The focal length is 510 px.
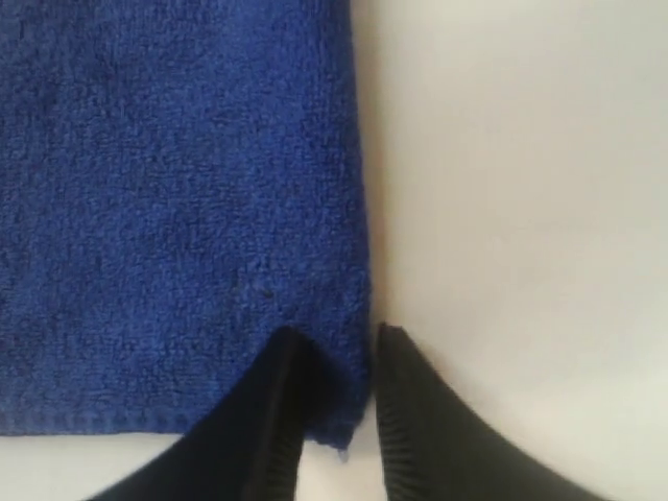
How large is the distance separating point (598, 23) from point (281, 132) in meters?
0.076

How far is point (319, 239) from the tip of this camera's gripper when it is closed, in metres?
0.030

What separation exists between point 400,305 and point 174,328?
57mm

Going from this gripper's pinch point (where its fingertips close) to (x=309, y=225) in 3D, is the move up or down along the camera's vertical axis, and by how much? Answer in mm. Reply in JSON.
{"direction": "up", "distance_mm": 32}

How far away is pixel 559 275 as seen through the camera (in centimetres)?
12.0

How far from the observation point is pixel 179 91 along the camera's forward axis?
131mm

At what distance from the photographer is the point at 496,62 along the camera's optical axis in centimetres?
12.0

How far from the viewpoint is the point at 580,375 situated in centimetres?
12.0

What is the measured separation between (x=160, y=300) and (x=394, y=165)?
68mm

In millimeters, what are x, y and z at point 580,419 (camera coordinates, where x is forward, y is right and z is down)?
(120, 57, 44)

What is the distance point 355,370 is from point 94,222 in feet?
0.253

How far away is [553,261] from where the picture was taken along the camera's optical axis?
120mm

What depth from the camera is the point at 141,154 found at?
5.19 inches

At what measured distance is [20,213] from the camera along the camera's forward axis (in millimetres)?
139

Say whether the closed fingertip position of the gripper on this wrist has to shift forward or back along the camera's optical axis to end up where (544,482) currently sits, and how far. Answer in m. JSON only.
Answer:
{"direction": "back", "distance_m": 0.055}

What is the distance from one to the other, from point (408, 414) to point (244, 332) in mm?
49

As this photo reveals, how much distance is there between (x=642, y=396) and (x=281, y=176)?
9.7cm

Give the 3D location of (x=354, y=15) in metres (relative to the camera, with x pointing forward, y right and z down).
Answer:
(0.126, 0.005, -0.052)

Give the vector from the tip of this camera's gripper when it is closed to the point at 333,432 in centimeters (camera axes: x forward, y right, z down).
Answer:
(0.4, -0.1, 1.7)

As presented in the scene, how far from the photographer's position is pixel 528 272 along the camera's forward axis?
121mm

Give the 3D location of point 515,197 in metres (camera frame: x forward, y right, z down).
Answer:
(0.121, 0.043, -0.007)

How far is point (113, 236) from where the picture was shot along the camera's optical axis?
0.134m
